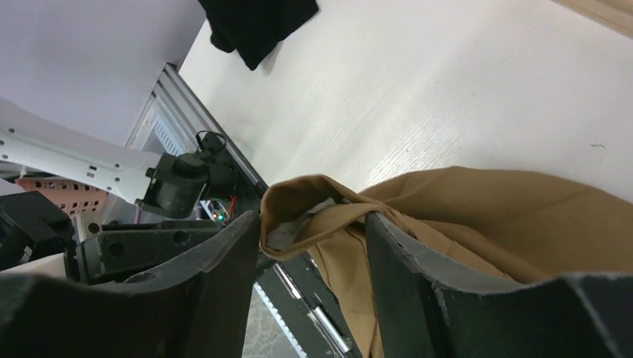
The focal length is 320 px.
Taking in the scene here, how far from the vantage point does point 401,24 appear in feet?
1.32

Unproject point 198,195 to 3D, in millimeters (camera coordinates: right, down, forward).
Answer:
(-169, 23, 468)

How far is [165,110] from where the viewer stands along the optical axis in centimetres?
67.0

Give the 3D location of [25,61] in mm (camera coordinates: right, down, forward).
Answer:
(-472, -194, 522)

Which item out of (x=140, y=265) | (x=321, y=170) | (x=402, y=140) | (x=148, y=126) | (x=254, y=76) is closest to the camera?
(x=140, y=265)

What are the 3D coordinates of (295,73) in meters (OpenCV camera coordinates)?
(-0.030, -0.163, 0.493)

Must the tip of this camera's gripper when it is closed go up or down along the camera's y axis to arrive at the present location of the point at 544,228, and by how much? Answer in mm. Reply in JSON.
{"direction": "down", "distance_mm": 29}

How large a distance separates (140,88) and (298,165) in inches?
16.99

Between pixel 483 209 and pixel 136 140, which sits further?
pixel 136 140

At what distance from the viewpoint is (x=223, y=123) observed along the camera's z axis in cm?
57.5

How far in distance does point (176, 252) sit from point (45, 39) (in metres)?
0.56

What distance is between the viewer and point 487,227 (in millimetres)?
323

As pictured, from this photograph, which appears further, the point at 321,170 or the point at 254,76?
the point at 254,76

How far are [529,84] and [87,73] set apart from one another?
2.300ft

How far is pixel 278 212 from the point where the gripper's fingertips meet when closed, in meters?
0.02

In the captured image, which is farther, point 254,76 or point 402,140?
point 254,76

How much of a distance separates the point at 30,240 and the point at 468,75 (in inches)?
16.69

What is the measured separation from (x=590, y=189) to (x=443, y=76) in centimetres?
18.5

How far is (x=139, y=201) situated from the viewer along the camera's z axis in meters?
0.43

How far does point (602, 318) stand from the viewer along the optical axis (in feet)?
0.10

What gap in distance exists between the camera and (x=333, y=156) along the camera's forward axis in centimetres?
45.2

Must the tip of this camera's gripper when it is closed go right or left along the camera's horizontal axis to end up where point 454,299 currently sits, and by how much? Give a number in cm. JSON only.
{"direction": "right", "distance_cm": 2.5}

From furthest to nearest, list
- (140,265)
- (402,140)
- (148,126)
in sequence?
1. (148,126)
2. (402,140)
3. (140,265)

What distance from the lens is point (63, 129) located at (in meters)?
0.40

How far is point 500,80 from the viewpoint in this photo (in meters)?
0.34

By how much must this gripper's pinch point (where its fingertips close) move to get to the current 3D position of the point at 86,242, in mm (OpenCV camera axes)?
(-117, 15, 16)

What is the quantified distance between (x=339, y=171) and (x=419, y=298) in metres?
0.38
